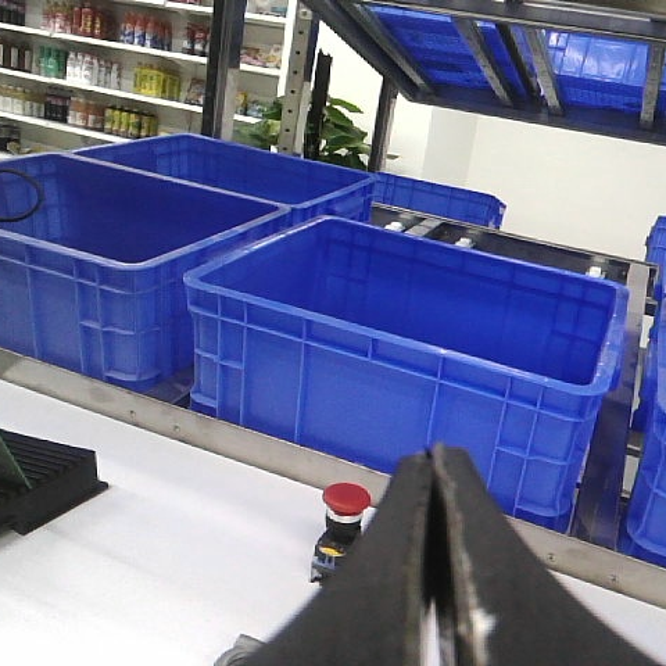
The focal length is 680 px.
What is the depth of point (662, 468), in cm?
58.4
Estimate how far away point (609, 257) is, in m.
1.555
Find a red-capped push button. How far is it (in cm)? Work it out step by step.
Pixel: (346, 498)
Edges: (323, 499), (371, 499)
Apparent span = 371 − 323 = 48 px
Real span ≈ 3.7 cm
Depth = focal length × real span / apparent span = 680 × 3.7 / 48 = 52.4 cm
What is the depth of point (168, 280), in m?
0.744
